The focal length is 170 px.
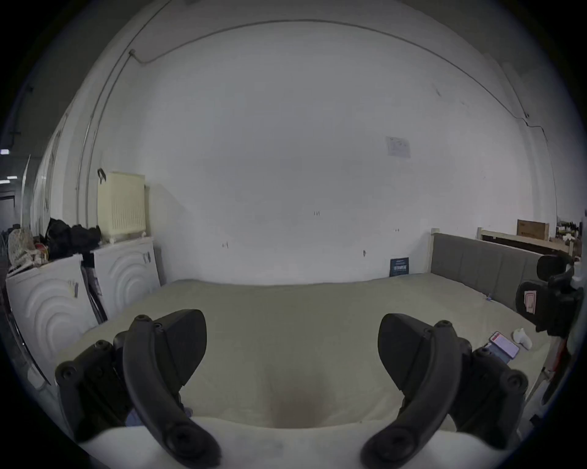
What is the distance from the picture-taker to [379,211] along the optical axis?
1.129 m

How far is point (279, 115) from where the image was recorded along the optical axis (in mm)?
1045

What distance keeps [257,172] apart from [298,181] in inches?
11.06

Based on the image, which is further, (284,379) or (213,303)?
(213,303)

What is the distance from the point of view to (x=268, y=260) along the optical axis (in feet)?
3.830

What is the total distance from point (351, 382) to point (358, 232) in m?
0.948

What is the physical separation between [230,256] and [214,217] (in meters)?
0.301

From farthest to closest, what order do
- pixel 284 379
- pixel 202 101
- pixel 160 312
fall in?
pixel 202 101, pixel 160 312, pixel 284 379

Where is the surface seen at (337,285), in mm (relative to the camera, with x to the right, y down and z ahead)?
(283, 326, 1078)

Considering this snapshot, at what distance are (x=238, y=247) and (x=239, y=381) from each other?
89.5 cm

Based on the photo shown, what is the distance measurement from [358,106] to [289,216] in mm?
1012

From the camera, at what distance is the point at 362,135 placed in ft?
3.484

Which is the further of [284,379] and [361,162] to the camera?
[361,162]

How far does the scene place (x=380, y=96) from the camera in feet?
3.299

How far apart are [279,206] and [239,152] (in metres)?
0.480

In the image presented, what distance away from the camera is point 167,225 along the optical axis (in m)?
1.151

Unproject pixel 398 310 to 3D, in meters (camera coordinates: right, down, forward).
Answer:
(0.496, 0.359, 0.675)

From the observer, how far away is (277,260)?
1.166 m

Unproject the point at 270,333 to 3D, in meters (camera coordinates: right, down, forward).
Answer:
(-0.092, 0.387, 0.611)

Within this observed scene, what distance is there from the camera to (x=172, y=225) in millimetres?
1151

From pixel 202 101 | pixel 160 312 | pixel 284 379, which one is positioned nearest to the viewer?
pixel 284 379

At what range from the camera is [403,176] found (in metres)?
1.096

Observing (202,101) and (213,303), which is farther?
(202,101)
